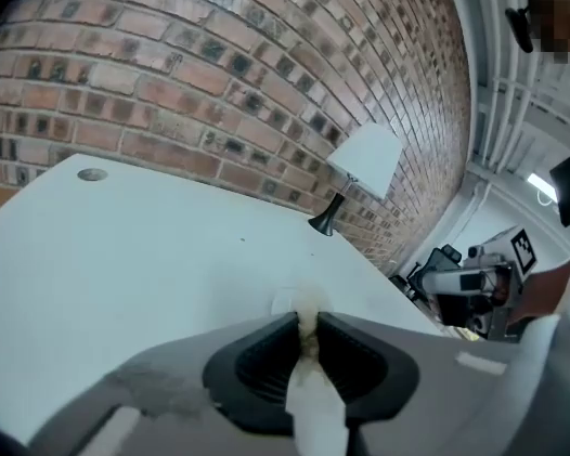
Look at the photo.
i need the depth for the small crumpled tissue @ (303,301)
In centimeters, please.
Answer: 11.1
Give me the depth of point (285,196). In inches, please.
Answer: 21.3
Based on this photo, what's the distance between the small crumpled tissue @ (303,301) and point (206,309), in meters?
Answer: 0.100
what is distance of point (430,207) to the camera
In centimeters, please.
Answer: 151.7
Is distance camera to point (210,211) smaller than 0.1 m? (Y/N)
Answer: N.
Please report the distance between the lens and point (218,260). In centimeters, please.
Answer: 20.7
